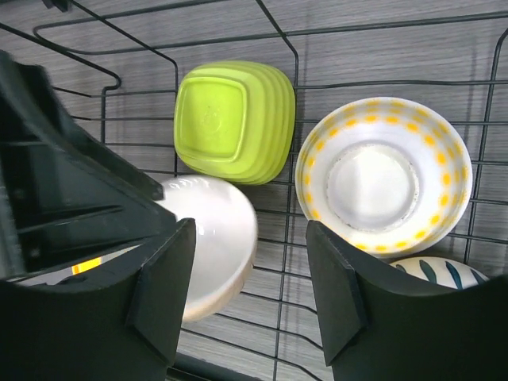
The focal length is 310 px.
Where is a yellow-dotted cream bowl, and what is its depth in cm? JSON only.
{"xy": [385, 174], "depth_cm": 20.3}
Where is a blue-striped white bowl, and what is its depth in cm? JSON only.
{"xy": [448, 273], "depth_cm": 19.8}
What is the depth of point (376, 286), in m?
0.069
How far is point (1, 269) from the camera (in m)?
0.134
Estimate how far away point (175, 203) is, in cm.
25.1
